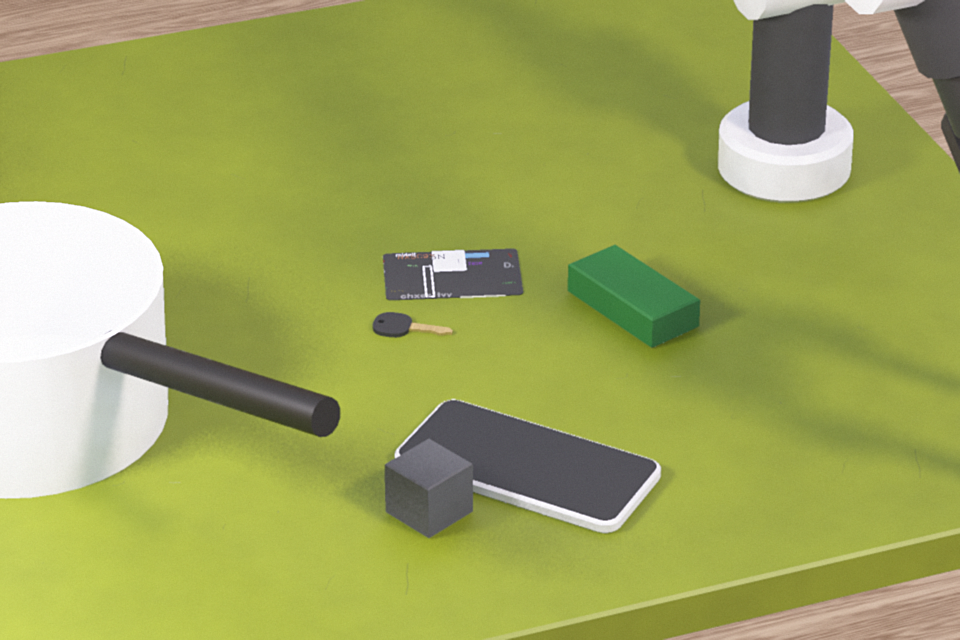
### What's the distance to the key @ [403, 326] from the camera position?
Roughly 1.89 m

### Depth reading at point [173, 356]?
Roughly 1.68 m

### Measure the straight-line distance from the key @ [403, 326] to the phone @ [540, 465].
Roughly 0.17 m

